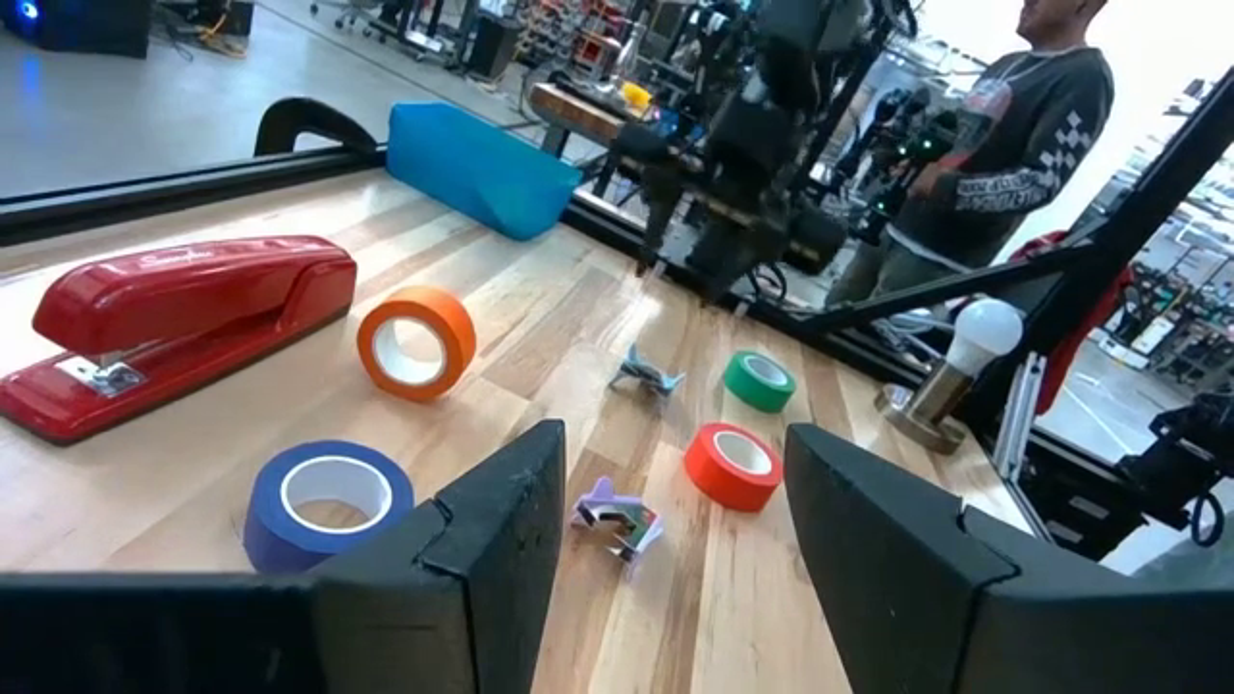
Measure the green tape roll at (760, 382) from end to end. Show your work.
Real span: about 5.9 cm
Edge pixels: (731, 362), (787, 400)
Span in the image = sqrt((787 - 731)^2 + (400 - 362)^2) = 68 px
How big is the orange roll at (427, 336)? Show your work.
Real span: about 6.6 cm
Edge pixels: (371, 374), (466, 311)
Span in the image = sqrt((466 - 371)^2 + (374 - 311)^2) = 114 px
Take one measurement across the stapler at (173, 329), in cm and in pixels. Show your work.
Real span: about 6.8 cm
Edge pixels: (141, 252), (198, 387)
Span in the image = sqrt((198 - 141)^2 + (387 - 252)^2) = 147 px
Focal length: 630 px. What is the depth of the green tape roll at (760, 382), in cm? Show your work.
Distance = focal length * real span / span in the image = 630 * 5.9 / 68 = 54.7 cm
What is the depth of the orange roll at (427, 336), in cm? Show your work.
Distance = focal length * real span / span in the image = 630 * 6.6 / 114 = 36.5 cm
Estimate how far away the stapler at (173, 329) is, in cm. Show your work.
Distance = focal length * real span / span in the image = 630 * 6.8 / 147 = 29.1 cm
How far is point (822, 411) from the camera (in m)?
0.61
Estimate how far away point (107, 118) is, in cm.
242.0
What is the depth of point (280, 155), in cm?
59.3
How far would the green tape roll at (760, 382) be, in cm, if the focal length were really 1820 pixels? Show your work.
Distance = focal length * real span / span in the image = 1820 * 5.9 / 68 = 157.9 cm
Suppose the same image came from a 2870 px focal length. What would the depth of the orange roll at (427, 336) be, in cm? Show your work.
Distance = focal length * real span / span in the image = 2870 * 6.6 / 114 = 166.2 cm
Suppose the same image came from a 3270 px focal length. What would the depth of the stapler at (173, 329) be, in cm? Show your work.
Distance = focal length * real span / span in the image = 3270 * 6.8 / 147 = 151.3 cm
